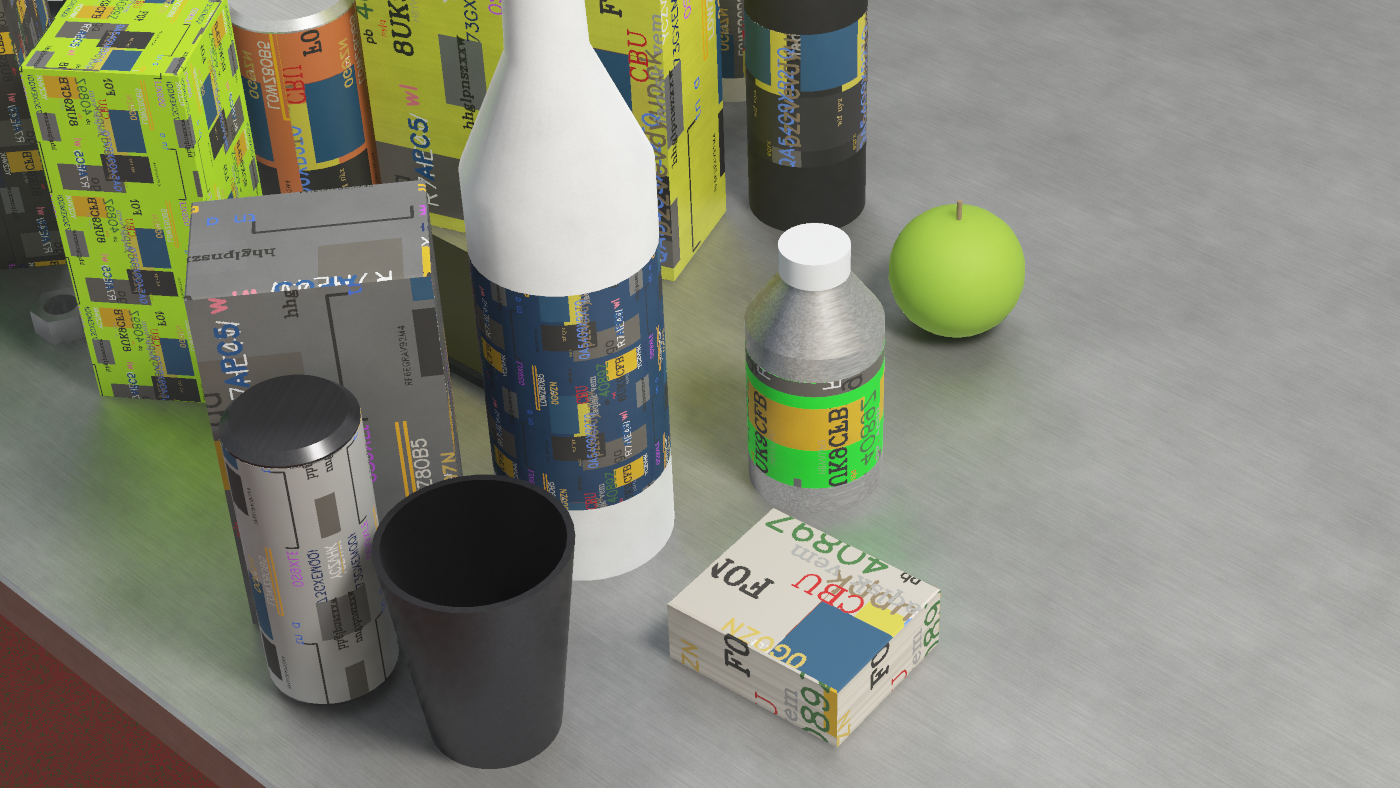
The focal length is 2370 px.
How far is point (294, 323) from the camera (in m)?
0.893
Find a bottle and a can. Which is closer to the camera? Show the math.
Bottle: pixel (815, 377), depth ~ 98.1 cm
Can: pixel (309, 537), depth ~ 88.8 cm
Depths: 88.8 < 98.1
Answer: can
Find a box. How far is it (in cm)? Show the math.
Pixel: (138, 171)
Edge pixels: (56, 216), (259, 179)
Size in the image = sqrt((259 - 56)**2 + (216 - 179)**2) = 206 px
Physical size ~ 9.5 cm
Distance from the camera = focal length * physical size / size in the image = 2370 * 9.5 / 206 = 109.3 cm
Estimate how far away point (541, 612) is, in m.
0.868
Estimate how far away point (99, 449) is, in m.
1.079
